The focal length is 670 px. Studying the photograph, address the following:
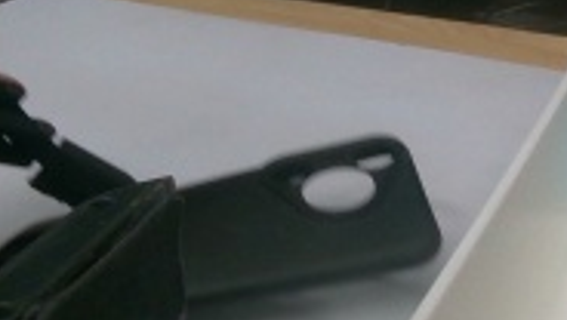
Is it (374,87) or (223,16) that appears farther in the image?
(223,16)

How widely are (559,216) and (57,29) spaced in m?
0.486

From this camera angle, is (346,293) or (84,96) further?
(84,96)

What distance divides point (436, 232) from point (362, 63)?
0.242 metres

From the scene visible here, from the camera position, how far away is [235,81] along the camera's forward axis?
0.461m

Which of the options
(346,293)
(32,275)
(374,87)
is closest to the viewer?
(32,275)

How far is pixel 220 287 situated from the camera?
0.242 metres

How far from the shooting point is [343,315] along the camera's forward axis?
0.866 ft

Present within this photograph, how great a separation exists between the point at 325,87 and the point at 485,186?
0.147 metres

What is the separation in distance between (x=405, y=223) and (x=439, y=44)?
302mm

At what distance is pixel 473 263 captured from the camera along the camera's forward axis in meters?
0.148

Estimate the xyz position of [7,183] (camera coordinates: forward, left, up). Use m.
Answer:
(0.394, 0.147, -0.013)

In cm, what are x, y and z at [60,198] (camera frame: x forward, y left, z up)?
(30.2, 9.2, -1.7)

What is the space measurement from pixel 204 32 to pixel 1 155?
28.8 cm

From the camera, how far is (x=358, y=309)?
265 millimetres

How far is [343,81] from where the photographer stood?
0.437 m

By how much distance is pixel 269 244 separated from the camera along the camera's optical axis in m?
0.252

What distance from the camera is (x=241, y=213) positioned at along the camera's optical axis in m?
0.273

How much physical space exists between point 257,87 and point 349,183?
0.434 feet

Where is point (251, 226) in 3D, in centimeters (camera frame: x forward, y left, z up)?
(26.4, 1.1, -2.6)

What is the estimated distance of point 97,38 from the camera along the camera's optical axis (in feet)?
1.859

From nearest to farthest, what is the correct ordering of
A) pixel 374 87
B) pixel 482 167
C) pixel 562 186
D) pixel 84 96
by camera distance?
pixel 562 186
pixel 482 167
pixel 374 87
pixel 84 96

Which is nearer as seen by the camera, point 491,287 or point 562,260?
point 491,287
